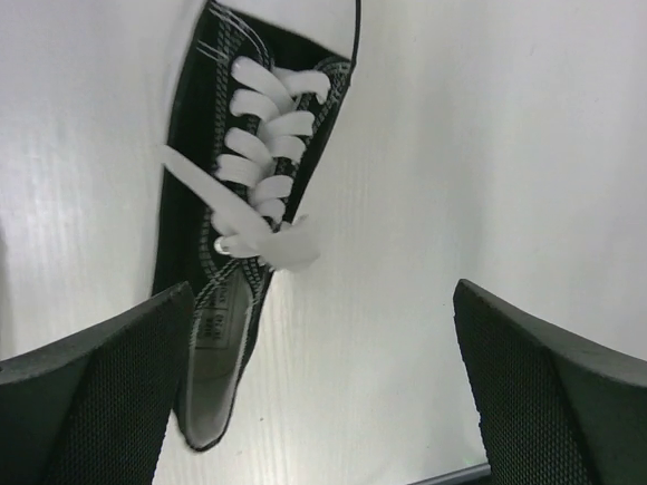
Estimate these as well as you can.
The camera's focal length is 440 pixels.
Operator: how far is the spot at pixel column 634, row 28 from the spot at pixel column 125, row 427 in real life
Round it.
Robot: Going straight from the spot at pixel column 125, row 427 to the spot at pixel column 634, row 28 covers 0.41 m.
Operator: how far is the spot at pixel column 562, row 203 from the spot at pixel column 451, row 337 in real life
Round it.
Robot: Going straight from the spot at pixel column 451, row 337 to the spot at pixel column 562, row 203 covers 0.14 m.
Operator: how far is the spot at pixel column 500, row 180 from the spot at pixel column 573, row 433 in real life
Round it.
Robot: Going straight from the spot at pixel column 573, row 433 to the spot at pixel column 500, row 180 covers 0.27 m.
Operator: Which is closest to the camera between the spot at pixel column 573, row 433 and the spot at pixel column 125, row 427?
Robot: Looking at the spot at pixel column 573, row 433 and the spot at pixel column 125, row 427, the camera sits closer to the spot at pixel column 573, row 433.
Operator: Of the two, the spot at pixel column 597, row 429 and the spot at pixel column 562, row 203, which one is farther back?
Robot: Between the spot at pixel column 597, row 429 and the spot at pixel column 562, row 203, the greater distance from the camera belongs to the spot at pixel column 562, row 203.
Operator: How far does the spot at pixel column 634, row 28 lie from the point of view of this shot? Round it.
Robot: Along the camera's viewing axis, the spot at pixel column 634, row 28 is 0.32 m out.
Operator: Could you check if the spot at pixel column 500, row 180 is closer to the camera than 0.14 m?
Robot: no
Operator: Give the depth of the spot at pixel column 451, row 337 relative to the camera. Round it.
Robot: The depth of the spot at pixel column 451, row 337 is 0.34 m.
